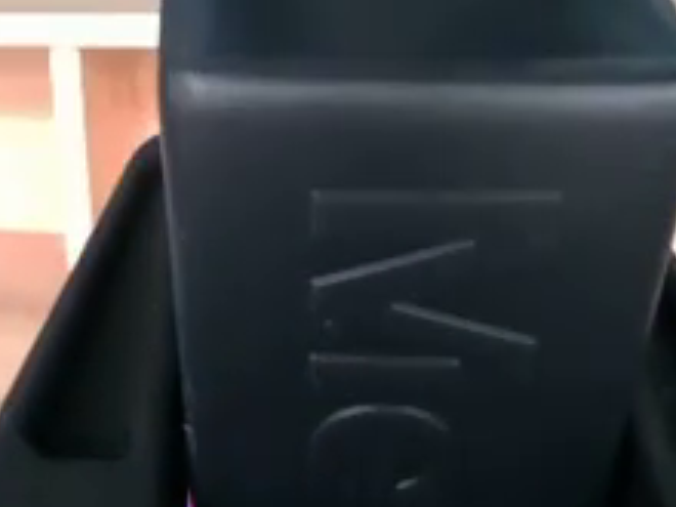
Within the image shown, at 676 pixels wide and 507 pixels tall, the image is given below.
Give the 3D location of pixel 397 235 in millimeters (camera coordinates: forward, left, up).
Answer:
(69, -4, 1)

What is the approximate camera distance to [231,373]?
3.03 inches

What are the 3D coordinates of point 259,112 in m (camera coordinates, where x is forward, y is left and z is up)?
(0.063, 0.005, 0.009)

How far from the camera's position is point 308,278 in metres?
0.071

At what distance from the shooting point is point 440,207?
2.67 inches

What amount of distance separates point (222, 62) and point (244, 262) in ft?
0.048

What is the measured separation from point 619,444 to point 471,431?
0.057ft

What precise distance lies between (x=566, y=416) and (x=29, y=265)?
2.076ft

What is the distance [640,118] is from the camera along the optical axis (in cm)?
6.5

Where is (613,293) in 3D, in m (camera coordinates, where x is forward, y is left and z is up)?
(0.073, -0.020, -0.003)

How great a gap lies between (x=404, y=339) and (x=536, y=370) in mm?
11

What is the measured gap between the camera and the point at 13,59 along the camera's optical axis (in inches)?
26.83

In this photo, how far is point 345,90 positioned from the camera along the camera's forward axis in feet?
0.207

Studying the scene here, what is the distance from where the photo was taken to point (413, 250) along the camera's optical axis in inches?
2.76

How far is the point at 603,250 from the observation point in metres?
0.071

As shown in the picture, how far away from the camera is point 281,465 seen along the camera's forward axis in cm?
8.2
